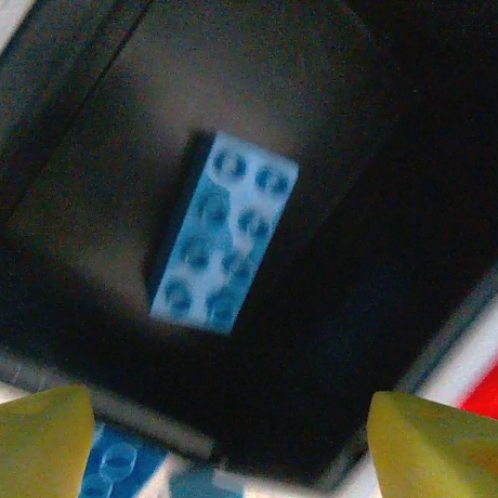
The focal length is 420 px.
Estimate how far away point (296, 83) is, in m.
0.152
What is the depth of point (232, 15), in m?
0.139
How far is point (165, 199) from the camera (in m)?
0.153
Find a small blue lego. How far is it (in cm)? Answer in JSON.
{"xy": [241, 182], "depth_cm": 14.0}
